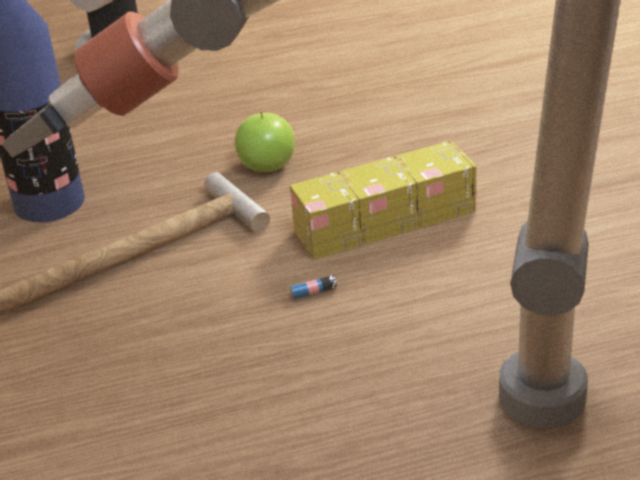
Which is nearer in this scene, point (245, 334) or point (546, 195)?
point (546, 195)

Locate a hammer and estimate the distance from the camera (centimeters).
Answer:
(140, 242), 138.6 centimeters

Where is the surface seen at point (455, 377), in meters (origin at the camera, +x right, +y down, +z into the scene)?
(0.135, 0.137, 1.200)

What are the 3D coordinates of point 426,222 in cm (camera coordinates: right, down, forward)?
(12.4, -2.0, 140.6)

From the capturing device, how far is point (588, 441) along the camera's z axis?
3.671 ft

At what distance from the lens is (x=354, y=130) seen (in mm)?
1596

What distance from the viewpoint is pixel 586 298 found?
1286 mm

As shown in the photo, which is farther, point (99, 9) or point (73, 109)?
point (99, 9)

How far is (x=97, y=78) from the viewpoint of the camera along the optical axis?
1.060 m

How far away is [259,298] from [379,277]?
135 millimetres

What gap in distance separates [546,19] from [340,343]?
787 mm

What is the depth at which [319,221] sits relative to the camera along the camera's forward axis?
4.410 feet

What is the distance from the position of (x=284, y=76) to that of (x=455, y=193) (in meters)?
0.430

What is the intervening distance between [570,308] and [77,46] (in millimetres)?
985

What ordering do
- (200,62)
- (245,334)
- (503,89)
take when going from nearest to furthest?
(245,334), (503,89), (200,62)

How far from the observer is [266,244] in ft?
4.600

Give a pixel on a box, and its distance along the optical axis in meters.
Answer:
(383, 199), 1.363 meters

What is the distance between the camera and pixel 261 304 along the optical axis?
1313mm

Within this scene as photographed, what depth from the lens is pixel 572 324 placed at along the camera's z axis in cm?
109.7
